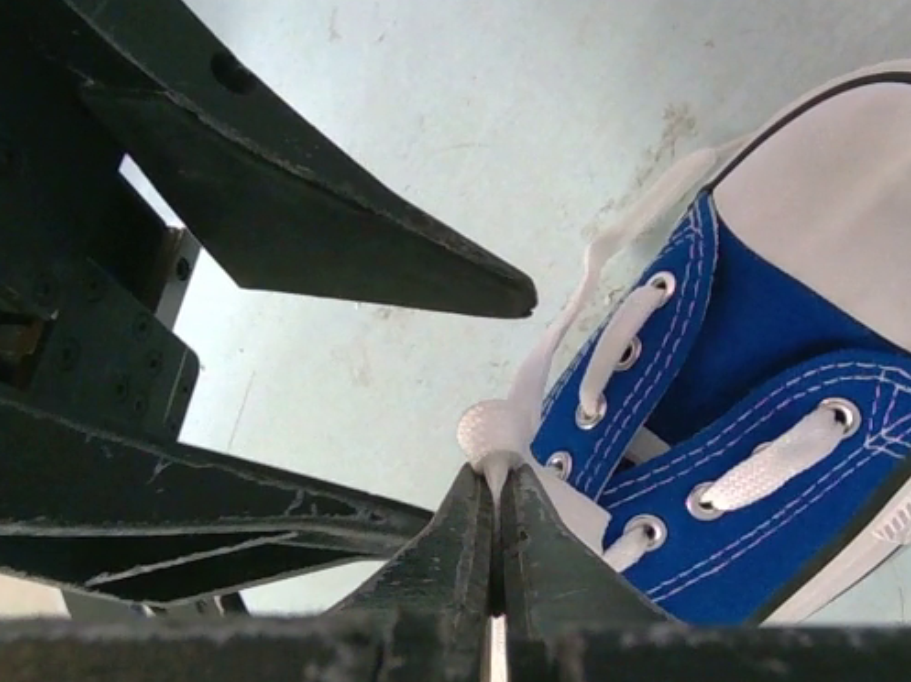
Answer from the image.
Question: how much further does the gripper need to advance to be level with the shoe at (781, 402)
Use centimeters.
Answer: 2.5 centimeters.

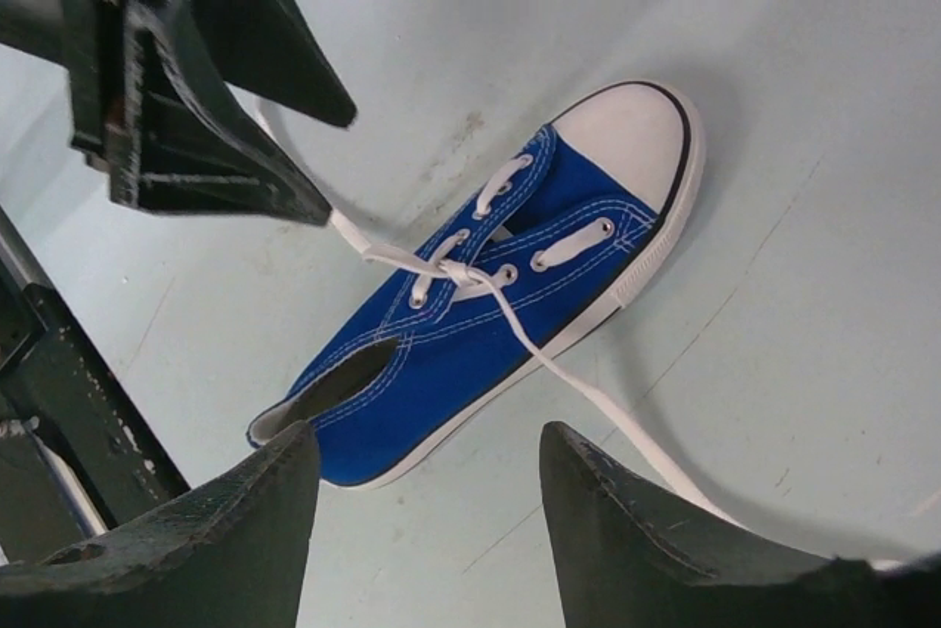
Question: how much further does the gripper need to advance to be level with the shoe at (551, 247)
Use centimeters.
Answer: 13.3 centimeters.

